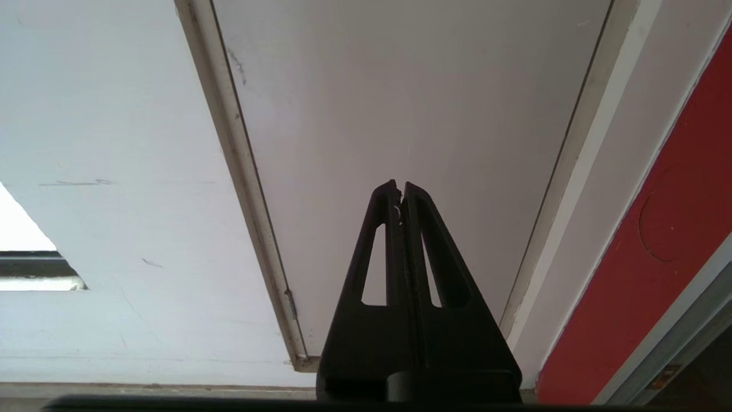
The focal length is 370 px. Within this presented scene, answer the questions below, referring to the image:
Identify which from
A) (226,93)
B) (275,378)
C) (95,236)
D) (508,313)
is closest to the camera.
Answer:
(226,93)

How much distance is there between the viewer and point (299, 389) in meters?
1.075

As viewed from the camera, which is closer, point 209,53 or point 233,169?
point 209,53

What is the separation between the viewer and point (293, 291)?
32.64 inches

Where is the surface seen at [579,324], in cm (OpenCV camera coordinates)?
(43.5, 23.8, 75.6)

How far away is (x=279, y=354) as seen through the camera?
3.142 ft

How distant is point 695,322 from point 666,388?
204 millimetres

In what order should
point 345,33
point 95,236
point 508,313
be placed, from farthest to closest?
1. point 508,313
2. point 95,236
3. point 345,33

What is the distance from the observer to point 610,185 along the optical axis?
0.580m

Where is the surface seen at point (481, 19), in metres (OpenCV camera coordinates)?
(0.144, -0.239, 0.466)

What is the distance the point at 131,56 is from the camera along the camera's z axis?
18.96 inches

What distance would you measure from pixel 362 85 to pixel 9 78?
1.602 feet

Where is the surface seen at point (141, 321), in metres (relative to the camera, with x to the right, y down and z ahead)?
(-0.544, 0.271, 0.880)

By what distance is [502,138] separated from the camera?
0.573 m

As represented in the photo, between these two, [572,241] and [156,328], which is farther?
[156,328]

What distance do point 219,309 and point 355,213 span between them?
414 millimetres

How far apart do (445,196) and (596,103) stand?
0.260 m

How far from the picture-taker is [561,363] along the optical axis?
83.7cm

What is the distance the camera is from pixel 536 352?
2.956 feet

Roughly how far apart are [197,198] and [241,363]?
57.2 centimetres

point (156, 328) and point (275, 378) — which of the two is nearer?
point (156, 328)

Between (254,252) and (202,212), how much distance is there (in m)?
0.120

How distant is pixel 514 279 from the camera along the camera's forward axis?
0.785 meters
